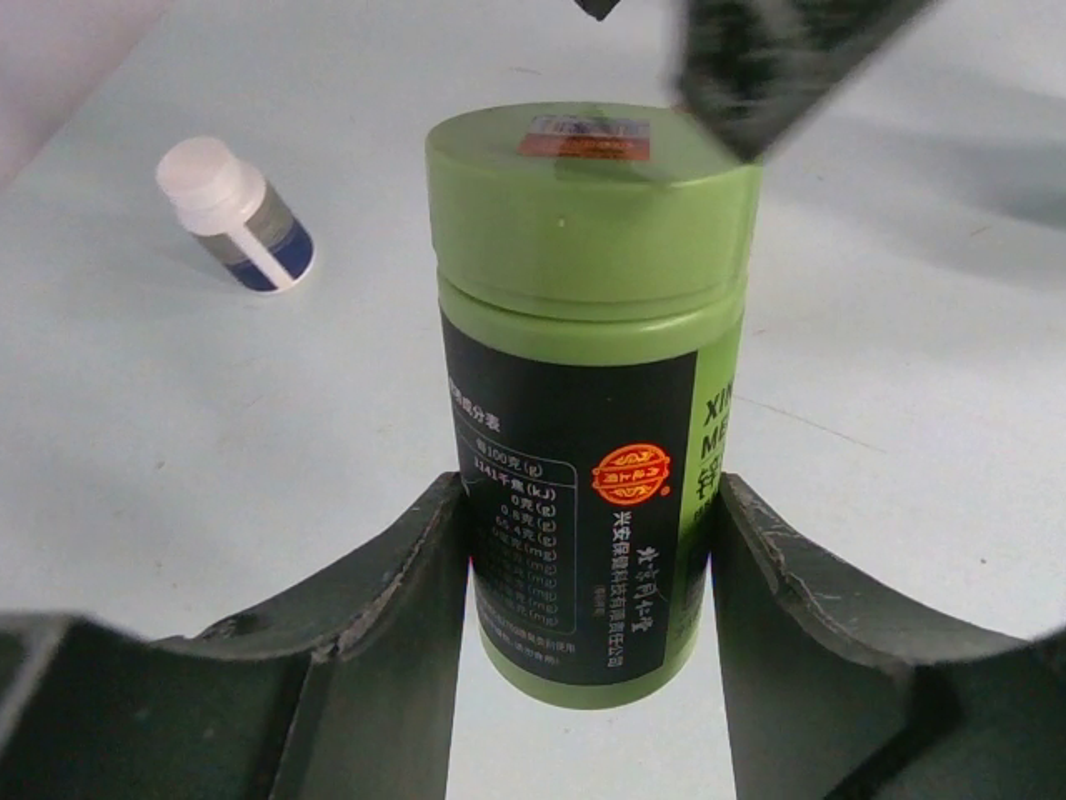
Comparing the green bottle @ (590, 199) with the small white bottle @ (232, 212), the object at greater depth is the small white bottle.
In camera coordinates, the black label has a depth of 107 mm.
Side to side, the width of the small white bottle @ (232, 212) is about 49 mm.
